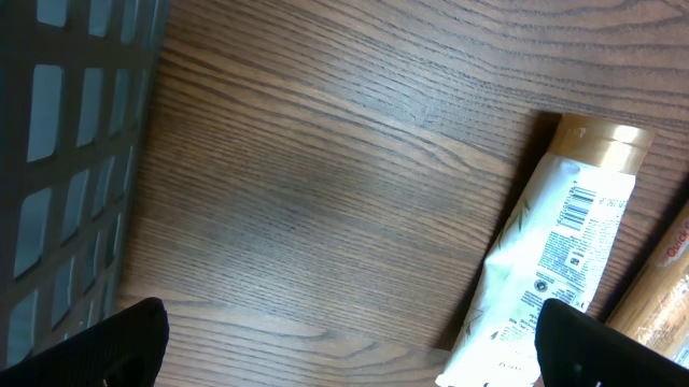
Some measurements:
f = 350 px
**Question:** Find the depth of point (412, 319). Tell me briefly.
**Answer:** Somewhere near 27.0 centimeters.

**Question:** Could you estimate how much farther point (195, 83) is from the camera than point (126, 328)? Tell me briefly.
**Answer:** Around 13.0 centimeters, I think.

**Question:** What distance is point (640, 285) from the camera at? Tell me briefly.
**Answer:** Point (640, 285) sits about 26.7 centimeters away.

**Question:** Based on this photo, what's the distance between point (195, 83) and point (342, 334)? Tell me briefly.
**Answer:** About 20.5 centimeters, straight-line.

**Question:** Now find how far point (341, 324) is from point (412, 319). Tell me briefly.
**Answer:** Somewhere around 5.5 centimeters.

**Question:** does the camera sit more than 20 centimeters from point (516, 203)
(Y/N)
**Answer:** Y

